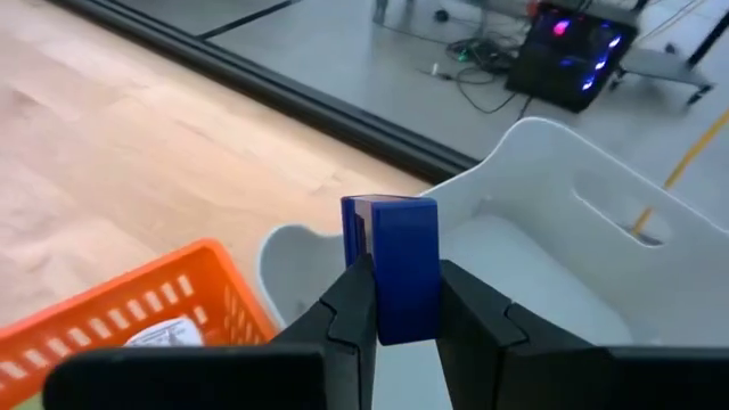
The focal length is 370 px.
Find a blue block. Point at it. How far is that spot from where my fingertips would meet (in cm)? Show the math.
Where the fingertips would meet: pixel (402, 270), depth ≈ 10.9 cm
Blue block: pixel (388, 222), depth ≈ 8.6 cm
Forward = object depth - fingertip depth = 8.6 - 10.9 = -2.3 cm
Right of the fingertips ≈ -0.5 cm
Down from the fingertips ≈ -1.5 cm
Distance = sqrt(forward^2 + right^2 + down^2) = sqrt((-2.3)^2 + (-0.5)^2 + (-1.5)^2) = 2.8 cm
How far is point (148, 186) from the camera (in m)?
0.25
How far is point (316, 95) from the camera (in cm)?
32.3
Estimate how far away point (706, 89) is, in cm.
225.5
